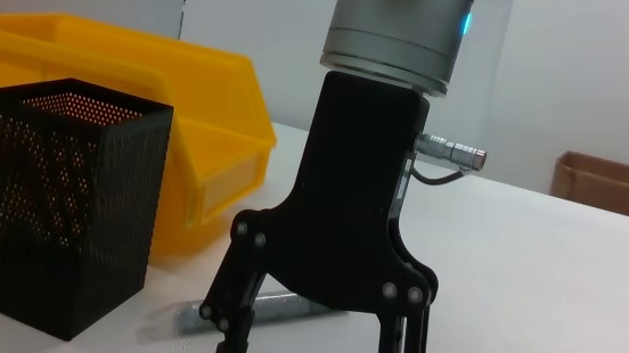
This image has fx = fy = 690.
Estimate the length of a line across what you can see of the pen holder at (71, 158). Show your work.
Real size ≈ 13.7 cm
Edges: (42, 330), (80, 83)
Apparent size = sqrt((80 - 42)^2 + (330 - 83)^2) = 250 px
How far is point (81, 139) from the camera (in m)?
0.324
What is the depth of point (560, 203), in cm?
74.4
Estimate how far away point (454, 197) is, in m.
0.702
